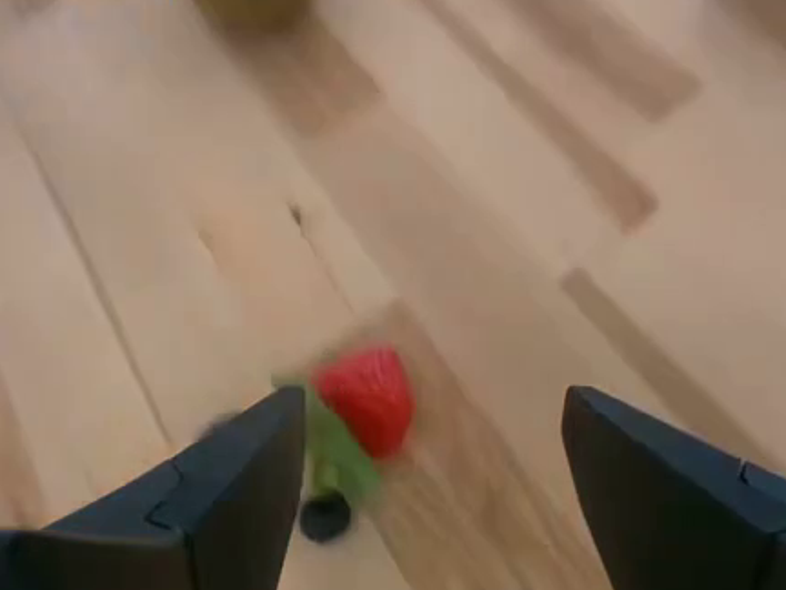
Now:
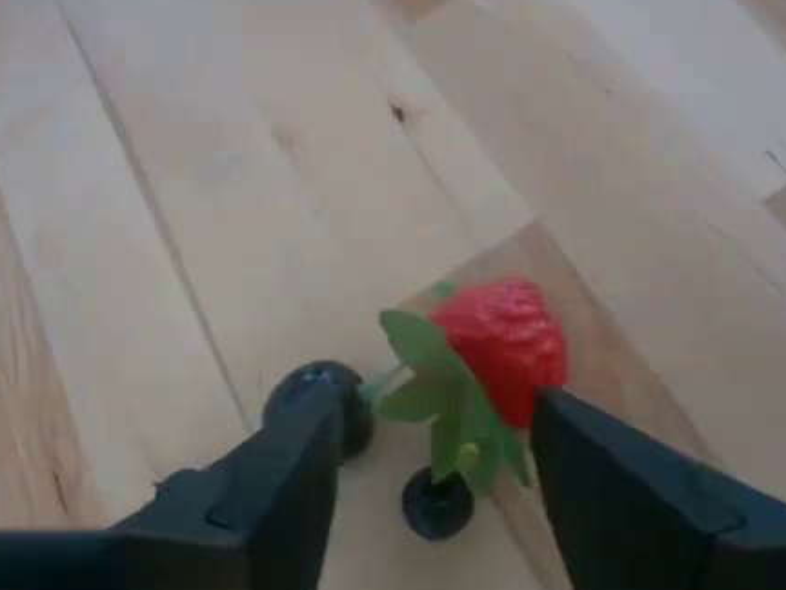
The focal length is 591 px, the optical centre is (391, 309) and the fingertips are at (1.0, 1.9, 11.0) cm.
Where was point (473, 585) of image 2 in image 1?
[354, 577]
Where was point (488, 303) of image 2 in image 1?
[353, 366]
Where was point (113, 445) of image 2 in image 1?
[66, 482]
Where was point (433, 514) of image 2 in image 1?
[320, 523]
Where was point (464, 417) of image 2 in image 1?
[337, 449]
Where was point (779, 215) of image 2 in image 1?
[570, 293]
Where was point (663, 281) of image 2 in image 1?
[490, 344]
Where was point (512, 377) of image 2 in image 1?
[370, 420]
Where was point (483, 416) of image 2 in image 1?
[351, 447]
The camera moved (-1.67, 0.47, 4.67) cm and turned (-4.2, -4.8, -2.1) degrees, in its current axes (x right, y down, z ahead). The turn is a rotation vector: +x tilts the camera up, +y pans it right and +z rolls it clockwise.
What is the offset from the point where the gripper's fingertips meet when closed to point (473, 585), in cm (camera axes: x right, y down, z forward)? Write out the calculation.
In image 1: (354, 577)
Lens distortion: small
Corrected for the turn = (354, 577) rotated by (4.2, 4.8, 2.1) degrees = (395, 525)
Parallax in x = 395 - 473 = -78 px
Pixels from centre = 395 - 391 = 4 px
Depth = (focal length × move right - pixels from centre × move ahead) / parallax = (591 × (-1.67) - 4 × 4.67) / (-78) = (-986.97 - 18.68) / (-78) = -1005.65 / (-78) = 12.9 cm
Right of the camera = (x - centre x) × depth / focal length = (473 - 391) × 12.9 / 591 = 1.8 cm
Down from the camera = (y - centre y) × depth / focal length = (585 - 309) × 12.9 / 591 = 6.0 cm
From the fingertips = (right, down, depth) - fingertips = (1.8, 6.0, 12.9) - (1.0, 1.9, 11.0) = (0.8, 4.1, 1.9) cm
Between the fingers? no
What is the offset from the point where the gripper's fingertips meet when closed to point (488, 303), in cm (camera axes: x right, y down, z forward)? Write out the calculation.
In image 1: (353, 366)
Lens distortion: small
Corrected for the turn = (353, 366) rotated by (4.2, 4.8, 2.1) degrees = (401, 322)
Parallax in x = 401 - 488 = -87 px
Pixels from centre = 401 - 391 = 10 px
Depth = (focal length × move right - pixels from centre × move ahead) / parallax = (591 × (-1.67) - 10 × 4.67) / (-87) = (-986.97 - 46.7) / (-87) = -1033.67 / (-87) = 11.9 cm
Right of the camera = (x - centre x) × depth / focal length = (488 - 391) × 11.9 / 591 = 2.0 cm
Down from the camera = (y - centre y) × depth / focal length = (303 - 309) × 11.9 / 591 = -0.1 cm
From the fingertips = (right, down, depth) - fingertips = (2.0, -0.1, 11.9) - (1.0, 1.9, 11.0) = (1.0, -2.0, 0.9) cm
Between the fingers? maybe
